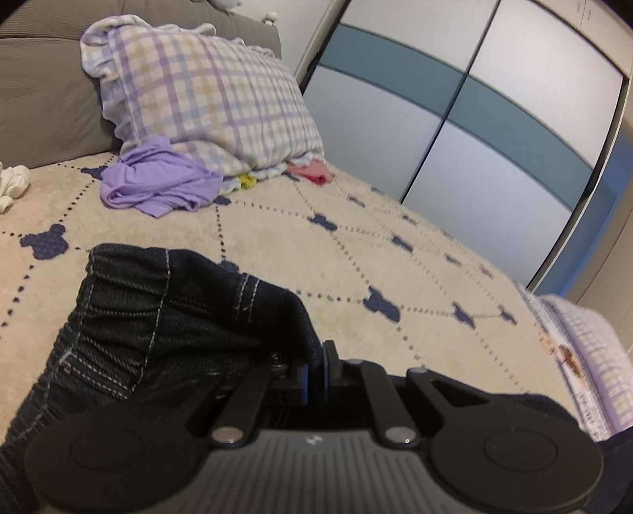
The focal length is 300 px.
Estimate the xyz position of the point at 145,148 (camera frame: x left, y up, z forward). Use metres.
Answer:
(0.250, 0.194, 0.358)

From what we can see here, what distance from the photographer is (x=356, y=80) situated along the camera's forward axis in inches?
49.42

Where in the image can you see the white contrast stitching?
(158, 316)

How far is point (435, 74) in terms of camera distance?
1.100 meters

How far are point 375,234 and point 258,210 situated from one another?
0.253 metres

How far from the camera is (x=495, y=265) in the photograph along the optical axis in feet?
4.352

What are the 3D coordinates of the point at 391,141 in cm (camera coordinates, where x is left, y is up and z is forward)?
(-38.1, 68.1, 131.9)

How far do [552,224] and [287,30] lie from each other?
1610 millimetres

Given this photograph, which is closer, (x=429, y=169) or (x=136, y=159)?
(x=136, y=159)

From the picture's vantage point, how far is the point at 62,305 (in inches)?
6.55

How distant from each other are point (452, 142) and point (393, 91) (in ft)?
1.263

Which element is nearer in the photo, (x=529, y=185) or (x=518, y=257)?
(x=529, y=185)

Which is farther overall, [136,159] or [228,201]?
[228,201]

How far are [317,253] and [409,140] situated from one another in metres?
1.169

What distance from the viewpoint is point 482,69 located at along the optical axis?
99.2 centimetres

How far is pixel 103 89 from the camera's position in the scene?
0.323 meters

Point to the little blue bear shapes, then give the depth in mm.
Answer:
(324, 223), 530 mm

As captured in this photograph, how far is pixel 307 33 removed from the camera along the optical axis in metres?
1.133

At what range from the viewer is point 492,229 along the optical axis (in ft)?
4.173
